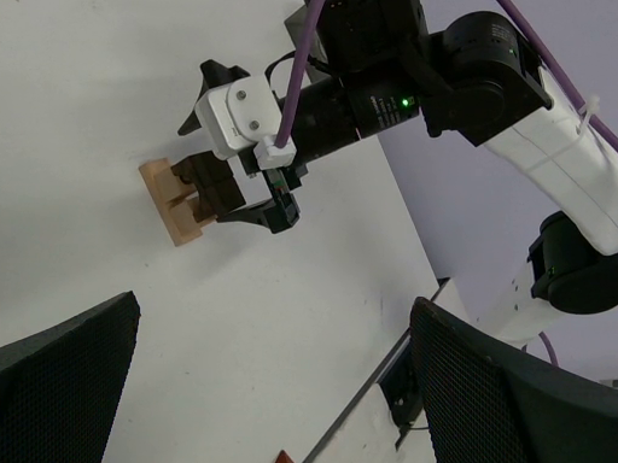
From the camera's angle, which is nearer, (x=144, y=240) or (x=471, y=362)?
(x=471, y=362)

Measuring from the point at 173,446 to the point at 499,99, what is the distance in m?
0.390

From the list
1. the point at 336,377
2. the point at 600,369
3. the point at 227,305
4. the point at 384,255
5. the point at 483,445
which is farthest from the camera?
the point at 600,369

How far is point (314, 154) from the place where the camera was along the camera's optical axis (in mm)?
379

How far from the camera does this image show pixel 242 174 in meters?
0.595

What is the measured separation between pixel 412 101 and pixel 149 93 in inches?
11.94

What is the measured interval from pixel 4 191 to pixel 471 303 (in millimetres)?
871

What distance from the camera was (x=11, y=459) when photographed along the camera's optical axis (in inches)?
3.13

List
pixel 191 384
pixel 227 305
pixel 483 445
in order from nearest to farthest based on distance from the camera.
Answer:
pixel 483 445 → pixel 191 384 → pixel 227 305

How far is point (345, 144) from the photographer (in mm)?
378

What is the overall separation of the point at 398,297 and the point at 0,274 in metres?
0.619

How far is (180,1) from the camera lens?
59.5 cm

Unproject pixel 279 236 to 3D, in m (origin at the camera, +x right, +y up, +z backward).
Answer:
(-0.039, -0.007, -0.618)

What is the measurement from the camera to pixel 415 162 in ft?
3.116

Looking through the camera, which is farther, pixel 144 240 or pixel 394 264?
pixel 394 264

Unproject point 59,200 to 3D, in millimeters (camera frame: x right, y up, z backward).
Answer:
(-216, 27, -400)

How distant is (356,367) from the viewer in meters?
0.670

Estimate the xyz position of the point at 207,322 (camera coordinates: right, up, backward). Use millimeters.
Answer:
(-107, -95, -487)

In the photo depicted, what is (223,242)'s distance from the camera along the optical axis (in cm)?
53.7

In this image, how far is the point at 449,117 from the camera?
0.338m

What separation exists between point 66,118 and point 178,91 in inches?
5.99

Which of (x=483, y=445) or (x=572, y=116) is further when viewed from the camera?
(x=572, y=116)

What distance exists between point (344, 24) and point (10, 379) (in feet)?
0.965
